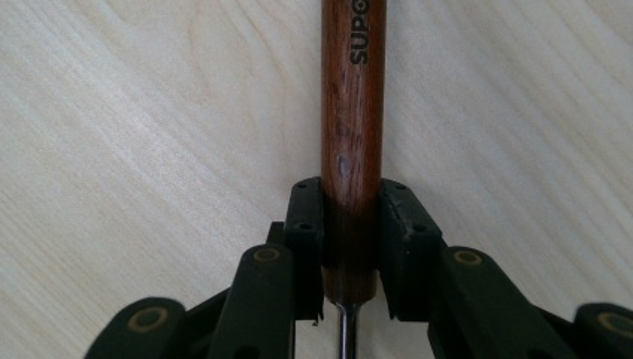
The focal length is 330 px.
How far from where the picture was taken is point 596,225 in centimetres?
11.4

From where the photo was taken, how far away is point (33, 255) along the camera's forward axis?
11.2 cm

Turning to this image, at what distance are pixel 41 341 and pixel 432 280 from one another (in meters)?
0.139

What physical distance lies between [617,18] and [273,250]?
12.9cm

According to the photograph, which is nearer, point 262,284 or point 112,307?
point 262,284

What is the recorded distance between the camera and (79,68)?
103mm

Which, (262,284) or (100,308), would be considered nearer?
(262,284)

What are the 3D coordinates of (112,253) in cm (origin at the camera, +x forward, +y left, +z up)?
(11.3, 7.1, -2.6)

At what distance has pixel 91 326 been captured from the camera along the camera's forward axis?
117 millimetres

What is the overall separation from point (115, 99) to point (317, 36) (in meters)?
0.068

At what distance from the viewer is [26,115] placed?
10.5cm

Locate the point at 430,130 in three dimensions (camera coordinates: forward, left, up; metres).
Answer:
(0.108, -0.038, 0.016)

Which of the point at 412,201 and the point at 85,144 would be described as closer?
the point at 412,201

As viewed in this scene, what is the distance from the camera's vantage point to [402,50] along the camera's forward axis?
104 mm

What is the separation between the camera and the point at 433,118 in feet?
0.352

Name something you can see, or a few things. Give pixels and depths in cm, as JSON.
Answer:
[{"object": "brown handle", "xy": [354, 112], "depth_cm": 7.6}]

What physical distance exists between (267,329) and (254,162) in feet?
0.220

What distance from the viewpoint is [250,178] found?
0.359ft
